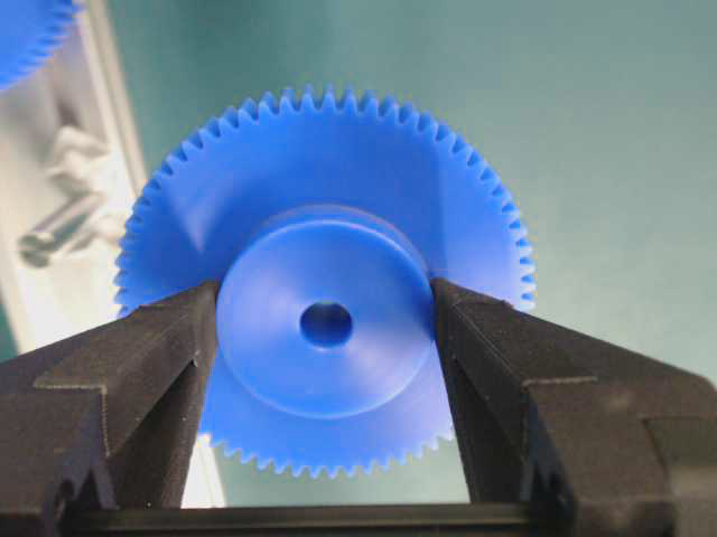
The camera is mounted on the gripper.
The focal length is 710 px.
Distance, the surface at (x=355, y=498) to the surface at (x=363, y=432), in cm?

They're about 18.9 cm apart.

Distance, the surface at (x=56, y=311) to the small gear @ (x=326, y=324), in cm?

They're about 17.0 cm apart.

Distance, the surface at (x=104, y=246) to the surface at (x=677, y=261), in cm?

They're about 24.2 cm apart.

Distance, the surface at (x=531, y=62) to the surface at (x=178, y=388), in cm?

They're about 20.8 cm apart.

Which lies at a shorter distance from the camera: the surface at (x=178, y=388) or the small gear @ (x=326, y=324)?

That's the surface at (x=178, y=388).

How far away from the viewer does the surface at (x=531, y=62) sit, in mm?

282 mm, roughly.

